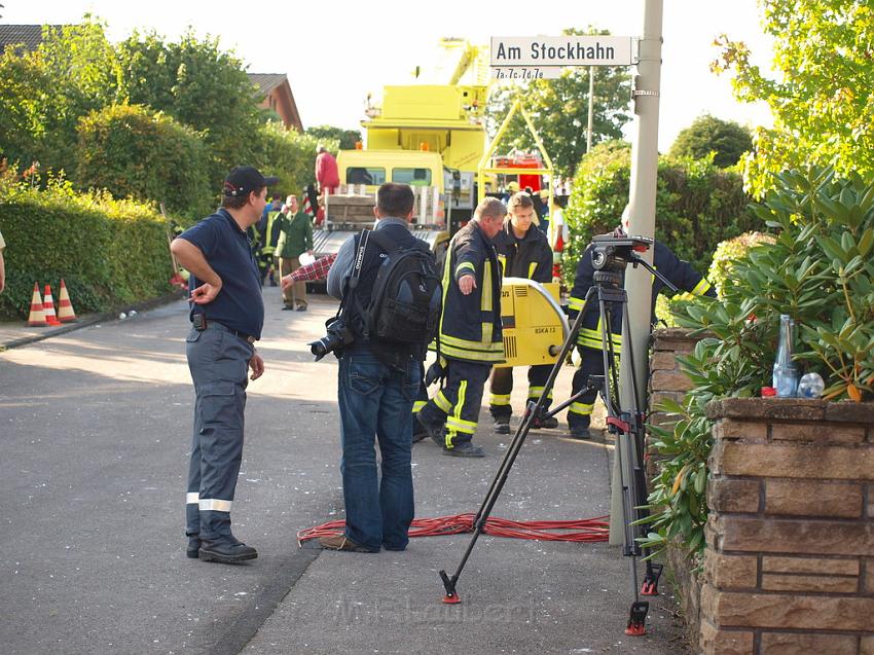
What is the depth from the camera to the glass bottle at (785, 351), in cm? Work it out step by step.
Opposite edges: (785, 314), (785, 397)
Real span across the view ≈ 28.7 cm
Span in the image = 397 - 314 = 83 px
Focal length ≈ 1260 px
Distance from the camera = focal length * real span / span in the image = 1260 * 28.7 / 83 = 435.7 cm
